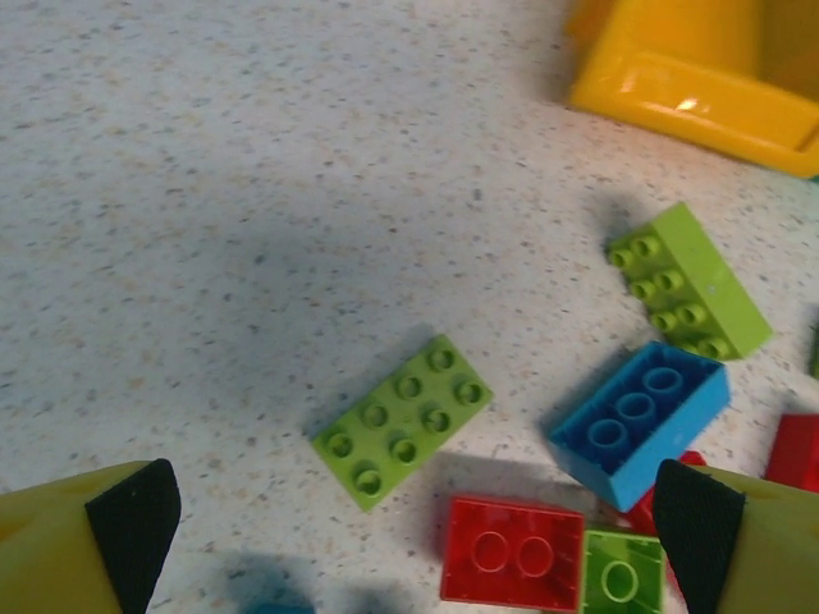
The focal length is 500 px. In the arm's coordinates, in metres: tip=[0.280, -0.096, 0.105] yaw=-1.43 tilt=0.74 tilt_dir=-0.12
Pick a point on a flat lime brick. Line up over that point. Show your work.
Flat lime brick: at (403, 418)
Going straight down, the gripper lands at: (362, 459)
Offset right in the image ≈ 0.014 m
Offset up in the image ≈ 0.014 m
Image right, in the arm's axes = (cos(yaw), sin(yaw)) = (cos(-1.43), sin(-1.43)) = (0.140, -0.990)
Image up, in the arm's axes = (-sin(yaw), cos(yaw)) = (0.990, 0.140)
Move = offset right × image right + offset up × image up = 0.014 × (0.140, -0.990) + 0.014 × (0.990, 0.140) = (0.016, -0.012) m
Target = tip + move = (0.280, -0.096) + (0.016, -0.012) = (0.296, -0.108) m
Distance to move = √(0.016² + (-0.012)²) = 0.02000 m
Lined up to begin with (within 0.02 m)? 0.02000 ≥ 0.02, so no
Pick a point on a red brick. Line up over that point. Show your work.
Red brick: at (511, 551)
Going straight down, the gripper lands at: (362, 459)
Offset right in the image ≈ 0.049 m
Offset up in the image ≈ -0.030 m
Image right, in the arm's axes = (cos(yaw), sin(yaw)) = (cos(-1.43), sin(-1.43)) = (0.140, -0.990)
Image up, in the arm's axes = (-sin(yaw), cos(yaw)) = (0.990, 0.140)
Move = offset right × image right + offset up × image up = 0.049 × (0.140, -0.990) + (-0.030) × (0.990, 0.140) = (-0.023, -0.053) m
Target = tip + move = (0.280, -0.096) + (-0.023, -0.053) = (0.257, -0.149) m
Distance to move = √((-0.023)² + (-0.053)²) = 0.058 m
Lined up to begin with (within 0.02 m)? 0.058 ≥ 0.02, so no
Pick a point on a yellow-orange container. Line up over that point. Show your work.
Yellow-orange container: at (699, 77)
Going straight down, the gripper lands at: (362, 459)
Offset right in the image ≈ 0.123 m
Offset up in the image ≈ 0.144 m
Image right, in the arm's axes = (cos(yaw), sin(yaw)) = (cos(-1.43), sin(-1.43)) = (0.140, -0.990)
Image up, in the arm's axes = (-sin(yaw), cos(yaw)) = (0.990, 0.140)
Move = offset right × image right + offset up × image up = 0.123 × (0.140, -0.990) + 0.144 × (0.990, 0.140) = (0.160, -0.102) m
Target = tip + move = (0.280, -0.096) + (0.160, -0.102) = (0.440, -0.198) m
Distance to move = √(0.160² + (-0.102)²) = 0.190 m
Lined up to begin with (within 0.02 m)? 0.190 ≥ 0.02, so no
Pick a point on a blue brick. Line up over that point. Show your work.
Blue brick: at (641, 421)
Going straight down, the gripper lands at: (362, 459)
Offset right in the image ≈ 0.098 m
Offset up in the image ≈ 0.013 m
Image right, in the arm's axes = (cos(yaw), sin(yaw)) = (cos(-1.43), sin(-1.43)) = (0.140, -0.990)
Image up, in the arm's axes = (-sin(yaw), cos(yaw)) = (0.990, 0.140)
Move = offset right × image right + offset up × image up = 0.098 × (0.140, -0.990) + 0.013 × (0.990, 0.140) = (0.027, -0.095) m
Target = tip + move = (0.280, -0.096) + (0.027, -0.095) = (0.307, -0.191) m
Distance to move = √(0.027² + (-0.095)²) = 0.099 m
Lined up to begin with (within 0.02 m)? 0.099 ≥ 0.02, so no
